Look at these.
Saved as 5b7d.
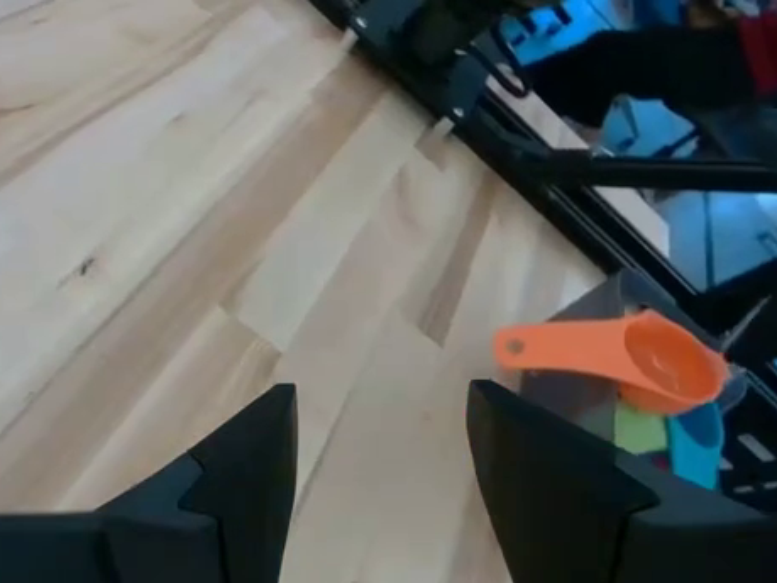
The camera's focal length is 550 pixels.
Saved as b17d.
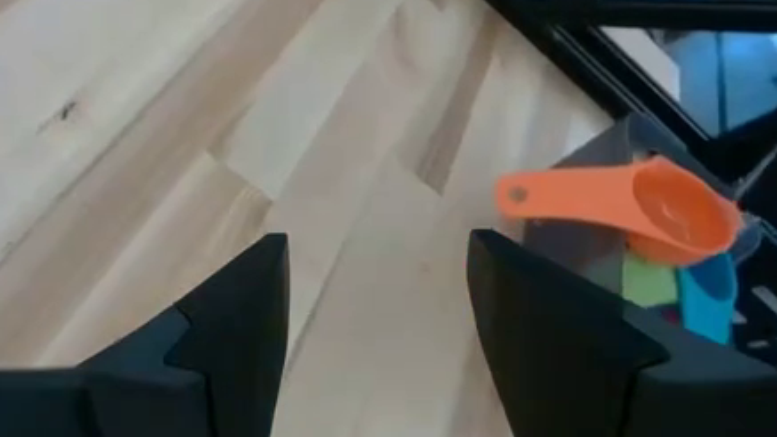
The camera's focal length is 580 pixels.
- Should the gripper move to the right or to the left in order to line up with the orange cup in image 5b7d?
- right
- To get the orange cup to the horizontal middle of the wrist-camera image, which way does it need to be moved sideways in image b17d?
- left
